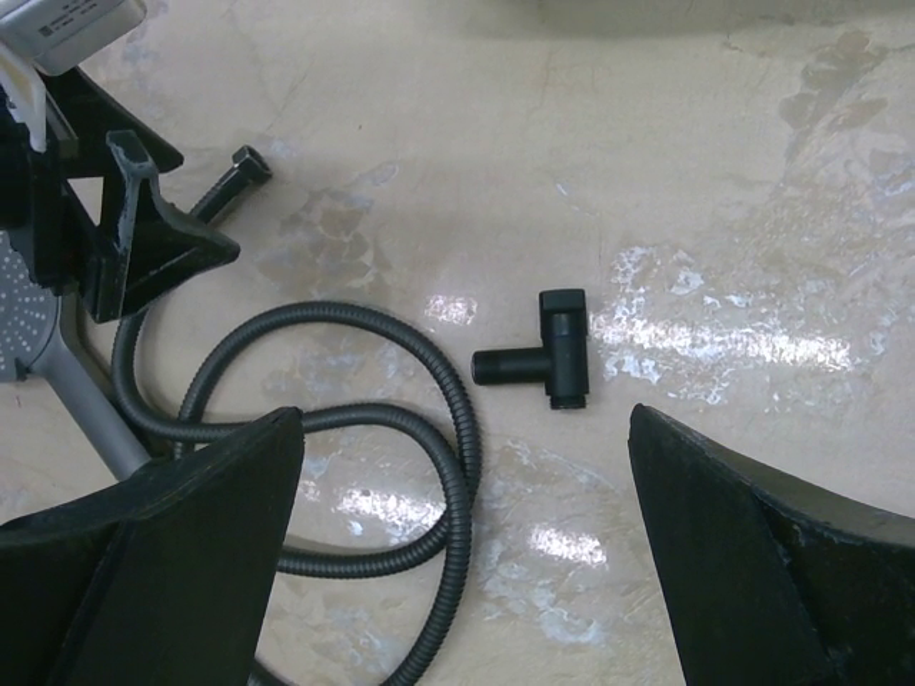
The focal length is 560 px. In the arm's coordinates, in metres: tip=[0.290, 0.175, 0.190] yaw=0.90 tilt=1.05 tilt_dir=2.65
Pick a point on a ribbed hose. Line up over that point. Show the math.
Ribbed hose: pixel (459, 470)
Spot straight below the gripper: (557, 426)
Gap right in the picture ≈ -0.052 m
Gap up in the picture ≈ -0.025 m
Picture right, in the arm's axes = (cos(yaw), sin(yaw)) = (cos(0.90), sin(0.90)) = (0.622, 0.783)
Picture up, in the arm's axes = (-sin(yaw), cos(yaw)) = (-0.783, 0.622)
Move = gap right × picture right + gap up × picture up = -0.052 × (0.622, 0.783) + (-0.025) × (-0.783, 0.622) = (-0.013, -0.056) m
Target = tip + move = (0.290, 0.175) + (-0.013, -0.056) = (0.277, 0.119) m
Distance to move = √((-0.013)² + (-0.056)²) = 0.057 m
Lined up already (within 0.02 m)? 0.057 ≥ 0.02, so no
